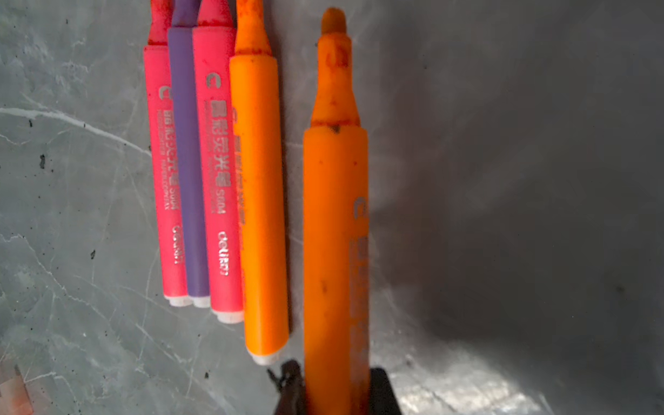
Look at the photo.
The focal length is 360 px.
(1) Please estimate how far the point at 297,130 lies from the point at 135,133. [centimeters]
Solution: 9.9 cm.
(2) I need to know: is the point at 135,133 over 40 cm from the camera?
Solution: No.
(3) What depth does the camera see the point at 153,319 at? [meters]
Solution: 0.197 m.
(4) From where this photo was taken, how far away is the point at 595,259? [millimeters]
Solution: 86 mm.
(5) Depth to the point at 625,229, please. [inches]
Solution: 3.2 in.
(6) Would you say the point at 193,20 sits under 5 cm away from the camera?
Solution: No.
